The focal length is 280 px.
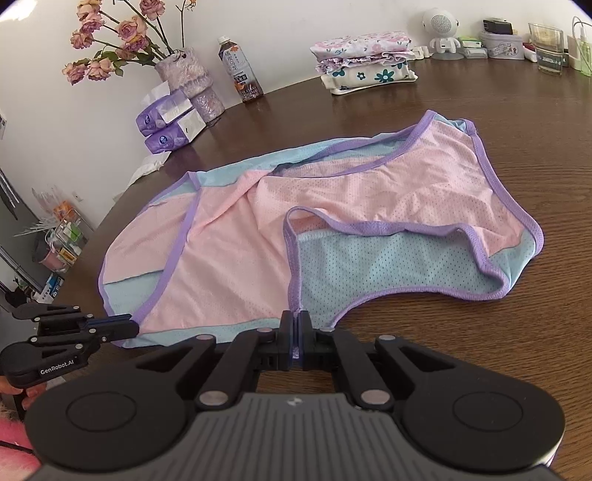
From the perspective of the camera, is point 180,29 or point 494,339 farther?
point 180,29

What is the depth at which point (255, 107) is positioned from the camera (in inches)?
24.10

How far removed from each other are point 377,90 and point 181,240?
1.325ft

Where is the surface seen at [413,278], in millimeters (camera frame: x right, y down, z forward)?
(77, 18, 169)

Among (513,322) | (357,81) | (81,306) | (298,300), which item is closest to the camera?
(513,322)

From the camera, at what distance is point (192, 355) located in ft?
0.243

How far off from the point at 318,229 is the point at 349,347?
15.4 centimetres

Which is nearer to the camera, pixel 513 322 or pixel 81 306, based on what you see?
pixel 513 322

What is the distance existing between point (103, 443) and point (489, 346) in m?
0.172

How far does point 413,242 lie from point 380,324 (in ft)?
0.217

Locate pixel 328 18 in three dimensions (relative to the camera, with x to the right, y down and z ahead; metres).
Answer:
(0.081, -0.574, 0.503)

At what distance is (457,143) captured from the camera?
232 mm

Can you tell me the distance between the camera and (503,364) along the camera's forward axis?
4.38 inches

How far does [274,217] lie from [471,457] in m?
0.248

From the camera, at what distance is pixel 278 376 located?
163 mm

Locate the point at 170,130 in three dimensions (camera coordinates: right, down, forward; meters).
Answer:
(-0.309, -0.297, 0.589)

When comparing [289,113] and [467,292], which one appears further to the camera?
[289,113]

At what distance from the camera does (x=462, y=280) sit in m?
0.151

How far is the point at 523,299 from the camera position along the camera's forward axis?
4.98 inches

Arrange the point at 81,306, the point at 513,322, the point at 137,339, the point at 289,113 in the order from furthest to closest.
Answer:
the point at 289,113 → the point at 81,306 → the point at 137,339 → the point at 513,322

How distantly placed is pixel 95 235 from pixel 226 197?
428mm

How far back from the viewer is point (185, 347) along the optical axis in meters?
0.081

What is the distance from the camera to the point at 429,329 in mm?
145
